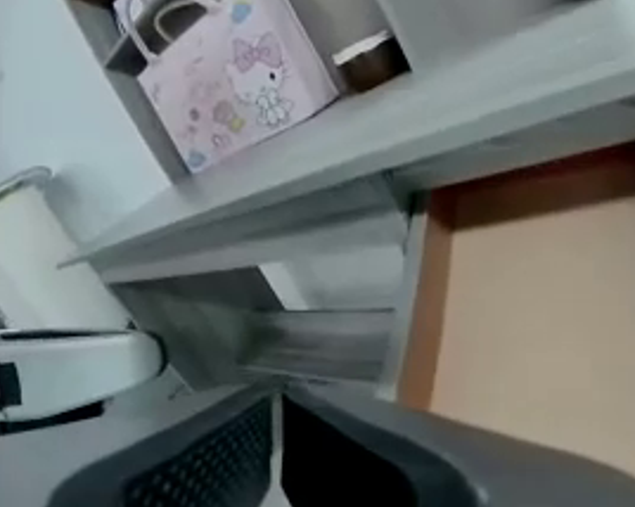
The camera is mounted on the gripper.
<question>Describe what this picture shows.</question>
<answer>A gripper's dark jaws point toward a grey desk with an empty open drawer and an open cubby, while a pink Hello Kitty paper bag and a brown container stand on the surface above.</answer>
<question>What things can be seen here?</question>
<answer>Grey desk, open drawer, Hello Kitty bag, brown container with white rim, white rounded object, gripper jaws</answer>
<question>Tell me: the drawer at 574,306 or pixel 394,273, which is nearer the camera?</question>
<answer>The drawer at 574,306.</answer>
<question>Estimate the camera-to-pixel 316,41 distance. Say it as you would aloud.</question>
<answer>Fifty-seven centimetres.</answer>
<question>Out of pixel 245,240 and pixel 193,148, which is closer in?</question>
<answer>Pixel 245,240.</answer>
